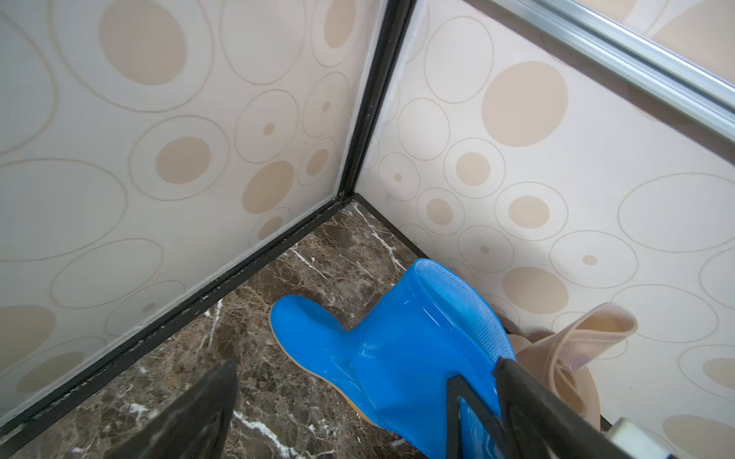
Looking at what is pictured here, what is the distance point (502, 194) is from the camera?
43.7 cm

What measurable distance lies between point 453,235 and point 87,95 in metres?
0.540

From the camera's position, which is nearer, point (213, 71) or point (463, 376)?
point (463, 376)

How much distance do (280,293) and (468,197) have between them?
1.234 feet

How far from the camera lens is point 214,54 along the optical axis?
0.242m

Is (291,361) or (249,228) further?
(249,228)

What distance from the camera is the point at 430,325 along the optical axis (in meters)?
0.230

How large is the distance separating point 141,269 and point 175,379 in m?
0.145

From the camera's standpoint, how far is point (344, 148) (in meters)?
0.558

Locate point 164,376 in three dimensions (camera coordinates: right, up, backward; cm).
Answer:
(-26.8, -18.5, -34.3)

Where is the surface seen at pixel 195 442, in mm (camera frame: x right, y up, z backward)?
(-49, -58, -75)

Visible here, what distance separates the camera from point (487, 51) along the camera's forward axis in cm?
35.3

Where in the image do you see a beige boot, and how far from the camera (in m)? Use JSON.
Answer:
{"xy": [588, 330], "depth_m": 0.261}

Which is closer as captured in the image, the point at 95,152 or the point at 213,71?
the point at 95,152

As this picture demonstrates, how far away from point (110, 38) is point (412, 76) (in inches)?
14.98

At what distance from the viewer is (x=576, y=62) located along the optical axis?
30.5cm

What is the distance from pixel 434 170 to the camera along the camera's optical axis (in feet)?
1.626

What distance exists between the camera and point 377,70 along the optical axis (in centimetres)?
43.1
